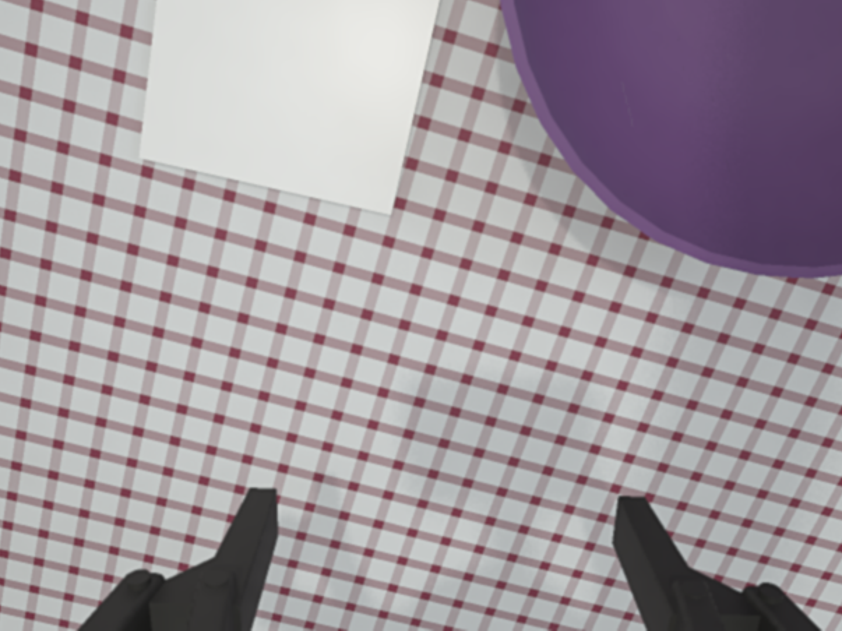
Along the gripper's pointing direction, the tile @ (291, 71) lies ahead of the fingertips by 3 inches.
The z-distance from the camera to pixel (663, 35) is 8 inches.
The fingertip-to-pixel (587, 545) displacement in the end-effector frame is 2 inches to the right, 2 inches down and 3 inches forward.
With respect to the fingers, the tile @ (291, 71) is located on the left.
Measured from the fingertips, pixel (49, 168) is 6 inches away.
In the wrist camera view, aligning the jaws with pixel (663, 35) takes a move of 2 inches to the right and 4 inches up.
